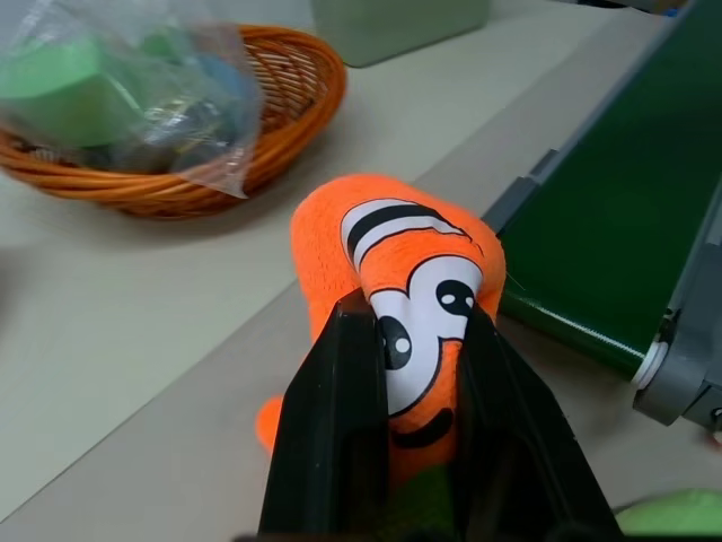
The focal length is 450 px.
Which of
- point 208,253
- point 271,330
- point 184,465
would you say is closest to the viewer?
point 184,465

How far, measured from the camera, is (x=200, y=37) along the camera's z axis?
0.313 metres

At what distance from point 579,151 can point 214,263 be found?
0.833ft

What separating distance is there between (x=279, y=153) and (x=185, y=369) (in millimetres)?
156

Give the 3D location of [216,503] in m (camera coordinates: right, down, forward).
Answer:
(-0.065, 0.104, 0.199)

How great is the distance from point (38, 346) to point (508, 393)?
0.300m

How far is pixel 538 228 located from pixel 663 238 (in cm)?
6.0

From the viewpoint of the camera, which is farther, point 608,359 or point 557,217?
point 557,217

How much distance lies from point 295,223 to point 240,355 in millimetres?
166

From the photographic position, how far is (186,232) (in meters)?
0.340

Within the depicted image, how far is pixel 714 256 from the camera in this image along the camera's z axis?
0.204 m

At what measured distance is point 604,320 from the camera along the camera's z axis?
0.614ft

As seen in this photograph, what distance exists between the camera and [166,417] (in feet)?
0.757

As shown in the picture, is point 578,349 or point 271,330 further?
point 271,330

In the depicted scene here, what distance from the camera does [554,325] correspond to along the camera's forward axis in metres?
0.192

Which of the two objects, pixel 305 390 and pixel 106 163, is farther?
pixel 106 163

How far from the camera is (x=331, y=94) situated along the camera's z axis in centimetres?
35.8

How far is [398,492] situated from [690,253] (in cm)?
21.3

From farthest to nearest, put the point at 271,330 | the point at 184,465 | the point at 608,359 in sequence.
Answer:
the point at 271,330
the point at 184,465
the point at 608,359

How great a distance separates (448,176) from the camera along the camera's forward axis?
1.235ft

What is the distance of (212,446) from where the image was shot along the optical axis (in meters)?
0.218

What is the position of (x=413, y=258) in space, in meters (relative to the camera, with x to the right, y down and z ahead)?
(0.010, -0.003, 0.084)

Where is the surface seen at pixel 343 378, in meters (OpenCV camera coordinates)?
(-0.002, 0.015, 0.063)
